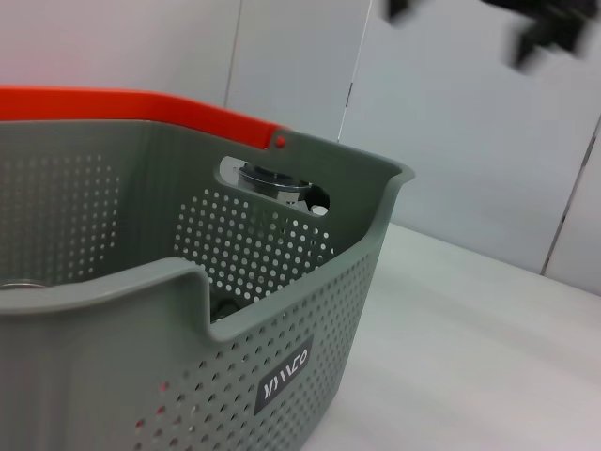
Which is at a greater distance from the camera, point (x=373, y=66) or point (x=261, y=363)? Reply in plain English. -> Point (x=373, y=66) lies farther out.
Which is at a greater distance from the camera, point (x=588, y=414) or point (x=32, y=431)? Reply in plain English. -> Point (x=588, y=414) lies farther out.
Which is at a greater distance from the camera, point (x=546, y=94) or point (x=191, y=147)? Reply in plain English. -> Point (x=546, y=94) lies farther out.
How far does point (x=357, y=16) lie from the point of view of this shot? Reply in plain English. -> Approximately 92.9 centimetres.
